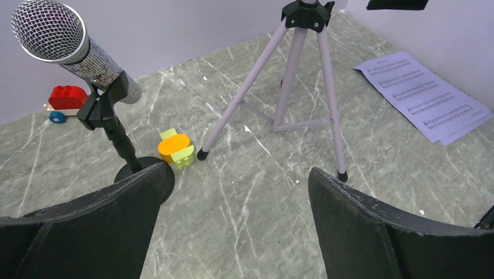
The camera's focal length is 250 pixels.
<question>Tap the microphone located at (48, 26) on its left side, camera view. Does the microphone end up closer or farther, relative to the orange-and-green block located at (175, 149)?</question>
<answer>closer</answer>
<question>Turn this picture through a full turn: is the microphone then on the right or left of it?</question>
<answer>left</answer>
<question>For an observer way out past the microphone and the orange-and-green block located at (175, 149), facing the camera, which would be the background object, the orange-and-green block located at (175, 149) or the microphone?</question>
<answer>the microphone</answer>
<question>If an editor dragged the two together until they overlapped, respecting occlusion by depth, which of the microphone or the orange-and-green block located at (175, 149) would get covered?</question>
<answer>the orange-and-green block</answer>
